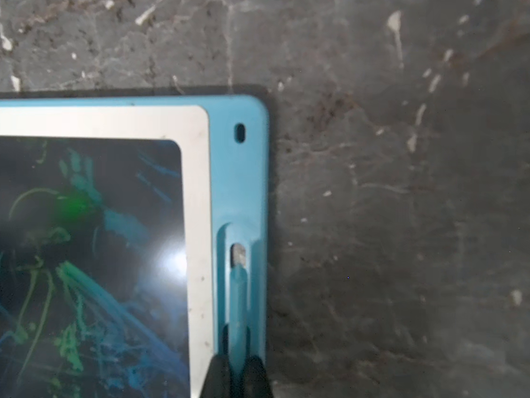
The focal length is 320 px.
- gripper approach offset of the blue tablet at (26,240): 3.2 cm
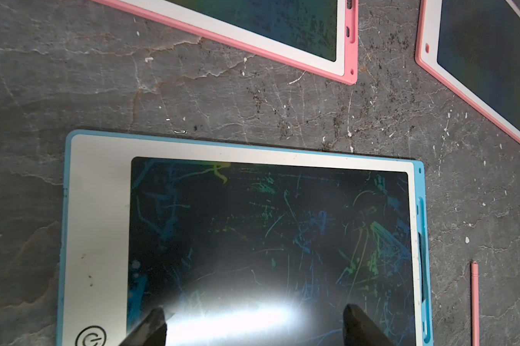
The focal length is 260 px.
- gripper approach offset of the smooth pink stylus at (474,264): 14.7 cm
